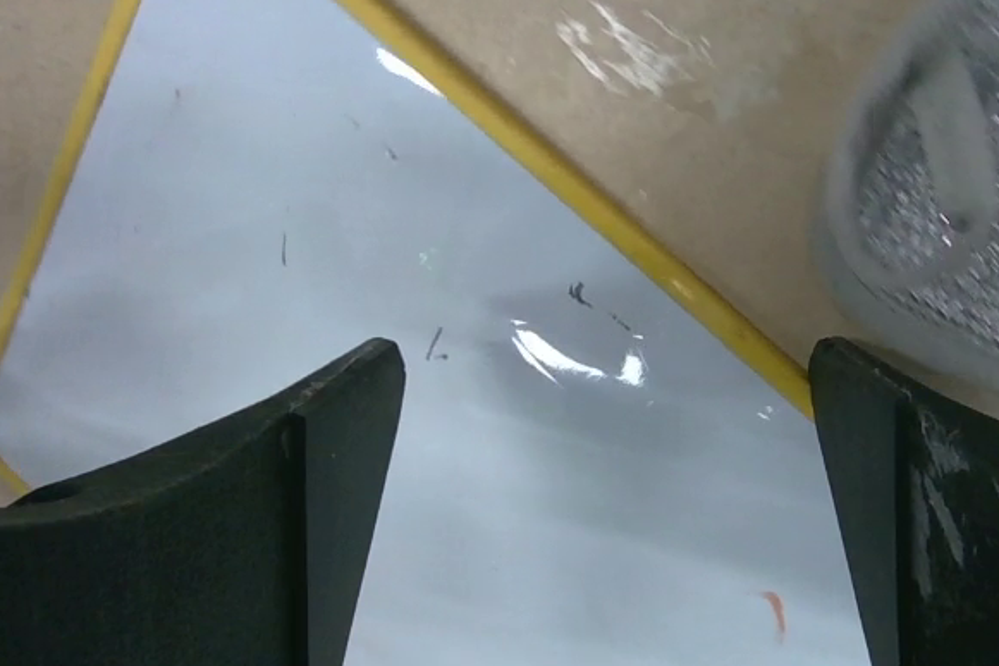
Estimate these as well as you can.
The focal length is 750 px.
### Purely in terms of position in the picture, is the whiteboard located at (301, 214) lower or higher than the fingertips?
In the picture, the whiteboard located at (301, 214) appears higher than the fingertips.

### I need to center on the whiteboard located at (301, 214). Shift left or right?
To reach the whiteboard located at (301, 214), the hand has to go left.

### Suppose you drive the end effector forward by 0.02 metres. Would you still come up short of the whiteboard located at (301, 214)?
Yep.

